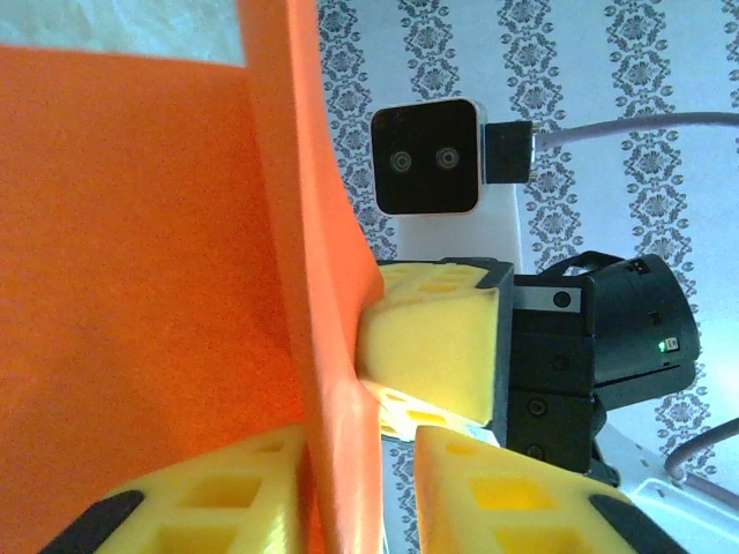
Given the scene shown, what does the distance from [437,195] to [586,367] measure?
0.265 feet

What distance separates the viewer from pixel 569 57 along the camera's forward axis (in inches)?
24.29

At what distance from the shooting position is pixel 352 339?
0.310ft

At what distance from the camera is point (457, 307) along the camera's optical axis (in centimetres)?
10.5

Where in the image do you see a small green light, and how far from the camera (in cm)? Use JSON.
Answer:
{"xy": [662, 344], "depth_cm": 20.8}

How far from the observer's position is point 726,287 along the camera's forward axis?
59.8cm

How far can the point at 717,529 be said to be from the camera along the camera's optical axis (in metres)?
0.268

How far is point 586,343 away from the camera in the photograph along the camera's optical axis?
0.496 feet

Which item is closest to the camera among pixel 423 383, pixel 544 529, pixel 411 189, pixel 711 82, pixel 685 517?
pixel 544 529

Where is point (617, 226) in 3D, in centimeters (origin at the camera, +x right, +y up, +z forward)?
(35.0, 7.4, 61.9)

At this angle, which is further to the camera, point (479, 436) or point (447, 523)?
point (479, 436)

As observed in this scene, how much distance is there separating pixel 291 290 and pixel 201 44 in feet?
1.471

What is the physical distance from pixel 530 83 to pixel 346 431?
0.669 m

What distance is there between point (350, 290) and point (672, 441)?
708 mm

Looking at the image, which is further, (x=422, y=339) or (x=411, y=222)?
(x=411, y=222)

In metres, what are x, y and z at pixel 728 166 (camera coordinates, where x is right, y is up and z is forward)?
(0.473, 0.148, 0.581)

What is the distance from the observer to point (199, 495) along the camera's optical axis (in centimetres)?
6.9

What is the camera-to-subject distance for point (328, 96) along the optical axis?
0.698m
